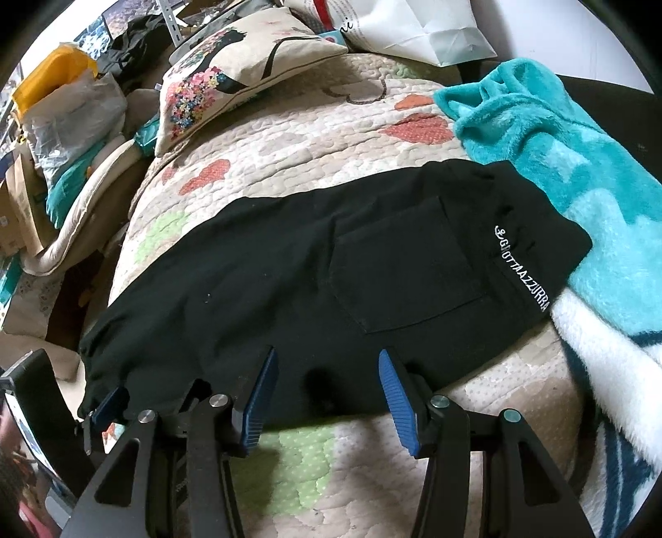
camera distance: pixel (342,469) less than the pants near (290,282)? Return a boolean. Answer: true
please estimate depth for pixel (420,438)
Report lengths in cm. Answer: around 6.2 centimeters
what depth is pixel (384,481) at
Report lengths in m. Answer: around 0.112 meters
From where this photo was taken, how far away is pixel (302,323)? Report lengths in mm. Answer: around 169 millimeters
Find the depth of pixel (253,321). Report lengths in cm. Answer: around 17.5 centimeters
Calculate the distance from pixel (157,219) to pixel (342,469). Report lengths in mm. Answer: around 390 millimeters
